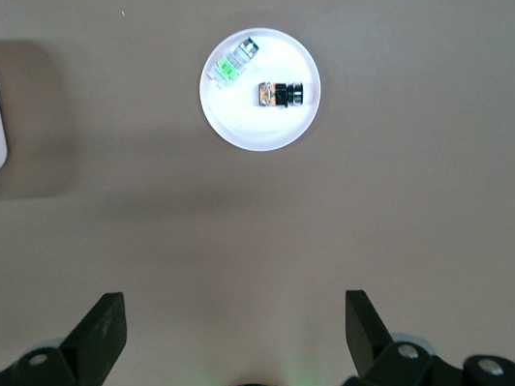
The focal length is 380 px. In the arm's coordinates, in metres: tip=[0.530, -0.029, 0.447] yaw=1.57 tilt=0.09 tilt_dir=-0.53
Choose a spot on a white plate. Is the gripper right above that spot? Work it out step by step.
White plate: at (254, 127)
Where the gripper would land: (263, 145)
Gap right in the picture ≈ -0.014 m
Gap up in the picture ≈ 0.029 m
Picture right, in the arm's axes = (cos(yaw), sin(yaw)) = (cos(1.57), sin(1.57)) = (0.001, 1.000)
Picture up, in the arm's axes = (-sin(yaw), cos(yaw)) = (-1.000, 0.001)
Move = gap right × picture right + gap up × picture up = -0.014 × (0.001, 1.000) + 0.029 × (-1.000, 0.001) = (-0.029, -0.014) m
New position = tip + move = (0.530, -0.029) + (-0.029, -0.014) = (0.501, -0.043) m
Length of the move = √((-0.029)² + (-0.014)²) = 0.032 m
Lined up (within 0.02 m)? 0.032 ≥ 0.02, so no
